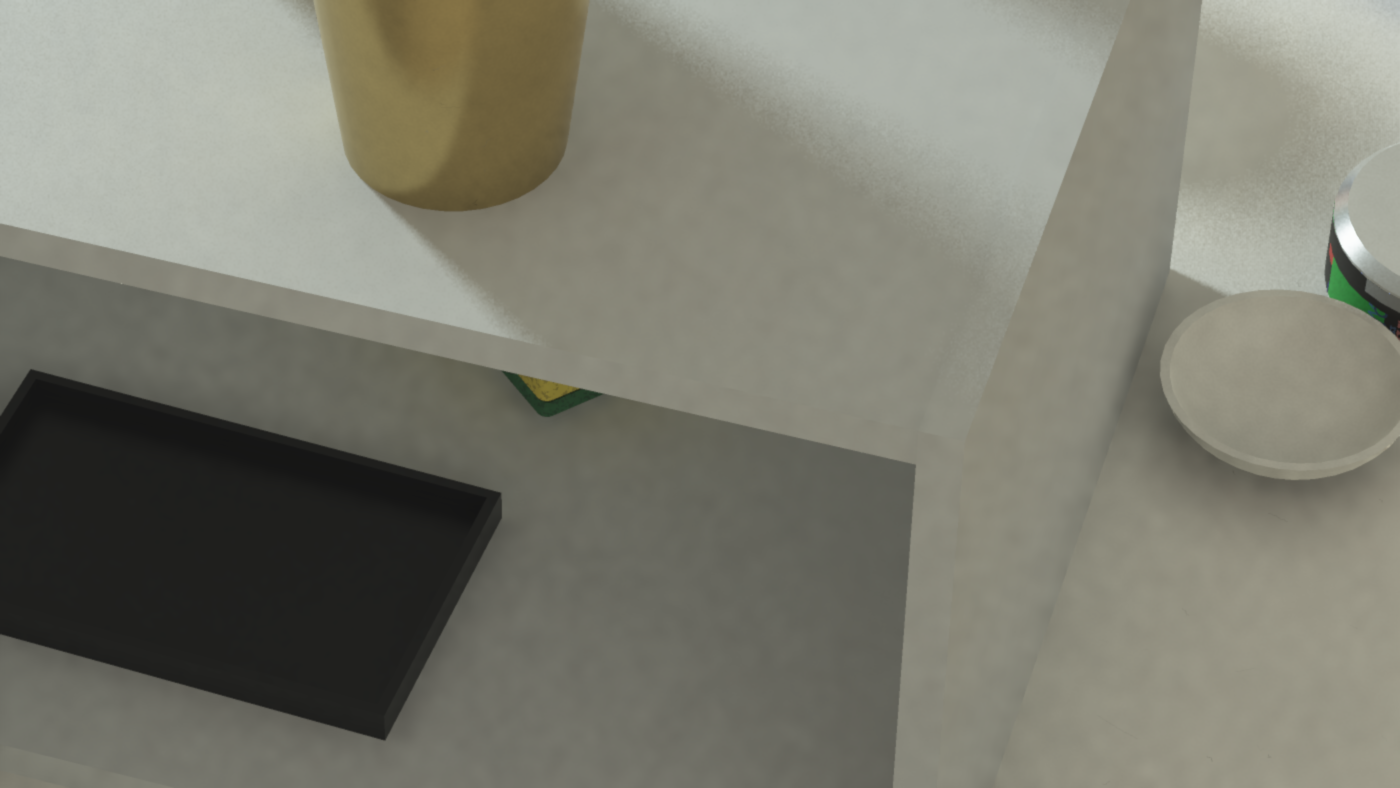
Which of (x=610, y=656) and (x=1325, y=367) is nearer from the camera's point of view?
(x=610, y=656)

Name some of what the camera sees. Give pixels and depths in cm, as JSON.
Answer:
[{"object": "tray", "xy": [228, 553], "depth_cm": 141.1}]

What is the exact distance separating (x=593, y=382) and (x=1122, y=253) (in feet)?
0.851

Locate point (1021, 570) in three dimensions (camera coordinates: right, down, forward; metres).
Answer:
(0.090, 0.049, 1.324)

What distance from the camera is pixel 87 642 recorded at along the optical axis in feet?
4.525

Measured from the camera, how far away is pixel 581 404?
4.801ft

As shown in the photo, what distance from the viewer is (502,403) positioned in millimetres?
1463

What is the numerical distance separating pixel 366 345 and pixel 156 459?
8.2cm

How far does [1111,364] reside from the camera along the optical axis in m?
1.427

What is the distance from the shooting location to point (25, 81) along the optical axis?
1249 millimetres

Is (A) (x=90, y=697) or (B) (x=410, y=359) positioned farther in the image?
(B) (x=410, y=359)

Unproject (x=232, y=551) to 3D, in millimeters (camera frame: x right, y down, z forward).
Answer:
(-140, 47, 1412)

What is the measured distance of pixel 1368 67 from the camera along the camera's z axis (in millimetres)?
1602

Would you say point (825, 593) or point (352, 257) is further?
point (825, 593)

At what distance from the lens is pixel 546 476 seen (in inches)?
56.72

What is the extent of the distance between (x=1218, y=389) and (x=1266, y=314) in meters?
0.030

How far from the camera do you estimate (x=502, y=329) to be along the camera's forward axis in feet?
3.887

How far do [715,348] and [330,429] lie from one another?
297mm
